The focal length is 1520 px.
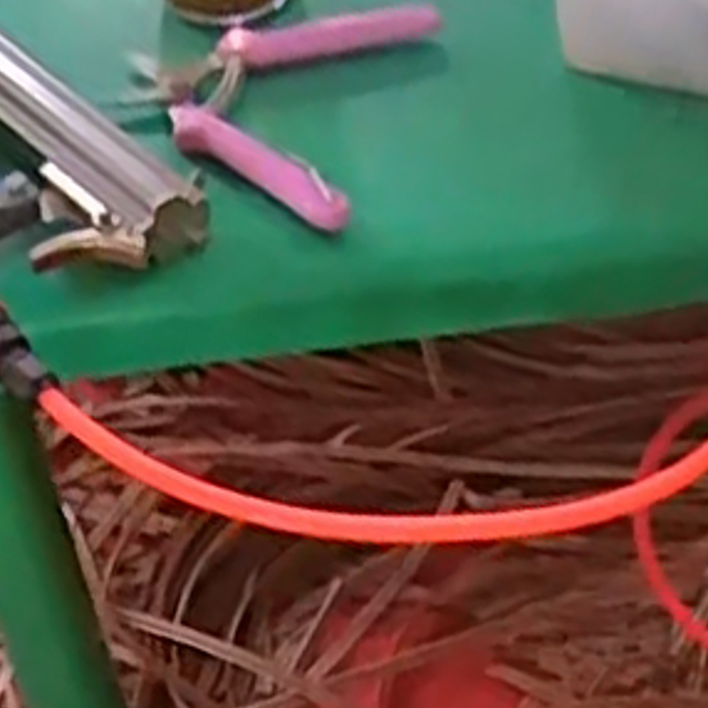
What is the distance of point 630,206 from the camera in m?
0.65

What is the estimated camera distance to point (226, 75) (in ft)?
2.31

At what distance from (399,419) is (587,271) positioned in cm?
61.9

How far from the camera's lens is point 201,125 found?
0.67 metres

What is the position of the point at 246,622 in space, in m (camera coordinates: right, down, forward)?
(-0.082, 0.203, 1.141)

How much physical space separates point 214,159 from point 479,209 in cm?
11.4

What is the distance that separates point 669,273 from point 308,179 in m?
0.15

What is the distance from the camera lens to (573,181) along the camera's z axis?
66.1cm

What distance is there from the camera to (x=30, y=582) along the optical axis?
0.85 m

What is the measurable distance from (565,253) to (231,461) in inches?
23.25

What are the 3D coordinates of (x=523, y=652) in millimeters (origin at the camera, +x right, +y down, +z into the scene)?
(122, 215, 1085)

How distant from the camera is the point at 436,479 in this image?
1.20 metres

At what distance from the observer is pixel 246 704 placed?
1.03 metres

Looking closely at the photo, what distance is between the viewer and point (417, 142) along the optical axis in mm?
655

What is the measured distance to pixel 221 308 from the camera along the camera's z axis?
0.63 meters

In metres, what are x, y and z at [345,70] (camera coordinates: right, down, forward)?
(-0.004, -0.126, 0.704)
